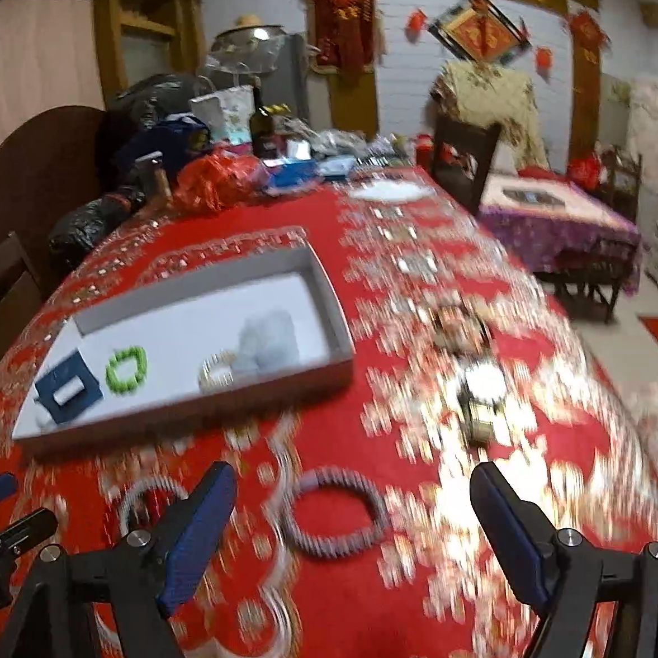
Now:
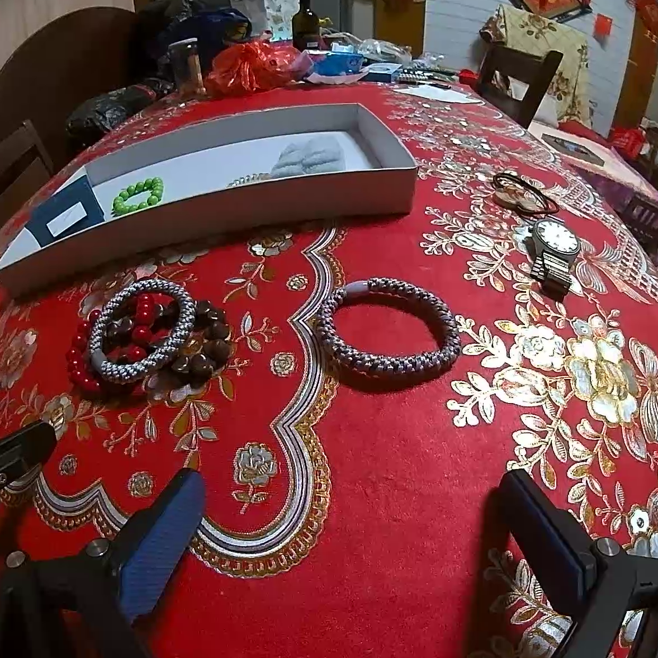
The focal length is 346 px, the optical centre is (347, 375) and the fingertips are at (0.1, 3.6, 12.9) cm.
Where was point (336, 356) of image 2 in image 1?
[298, 541]
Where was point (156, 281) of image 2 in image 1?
[160, 479]
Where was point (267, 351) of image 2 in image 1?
[250, 537]
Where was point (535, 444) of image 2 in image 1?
[447, 587]
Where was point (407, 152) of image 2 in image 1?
[346, 330]
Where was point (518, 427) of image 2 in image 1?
[433, 577]
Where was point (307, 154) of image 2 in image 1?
[263, 342]
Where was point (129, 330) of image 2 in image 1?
[147, 519]
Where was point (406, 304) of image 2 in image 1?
[348, 491]
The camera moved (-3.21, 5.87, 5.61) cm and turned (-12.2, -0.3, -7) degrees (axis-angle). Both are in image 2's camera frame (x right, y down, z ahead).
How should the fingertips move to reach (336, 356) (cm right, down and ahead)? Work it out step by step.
In image 1: (298, 541)
Lens distortion: too large to triangulate
Estimated depth ≈ 13.5 cm
Right of the camera = (x − centre x) × depth / focal length = (336 − 347) × 13.5 / 346 = -0.4 cm
Down from the camera = (y − centre y) × depth / focal length = (356 − 375) × 13.5 / 346 = -0.7 cm
Offset = (right, down, depth) − fingertips = (-0.4, -0.7, 13.5) − (0.1, 3.6, 12.9) = (-0.5, -4.3, 0.6) cm
Between the fingers? no
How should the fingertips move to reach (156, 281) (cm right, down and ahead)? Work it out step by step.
In image 1: (160, 479)
Lens distortion: too large to triangulate
Estimated depth ≈ 15.0 cm
Right of the camera ≈ -9.6 cm
Down from the camera ≈ -4.7 cm
Offset = (right, down, depth) − fingertips = (-9.6, -4.7, 15.0) − (0.1, 3.6, 12.9) = (-9.7, -8.3, 2.1) cm
Between the fingers? no
